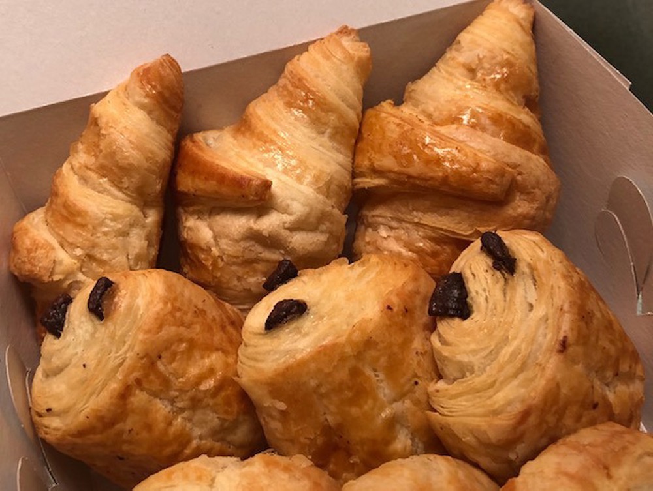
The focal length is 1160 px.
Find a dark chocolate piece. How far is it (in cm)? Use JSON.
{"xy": [450, 297], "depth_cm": 39.1}
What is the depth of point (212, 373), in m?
0.411
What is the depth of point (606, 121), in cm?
45.7
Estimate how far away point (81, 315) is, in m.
0.405
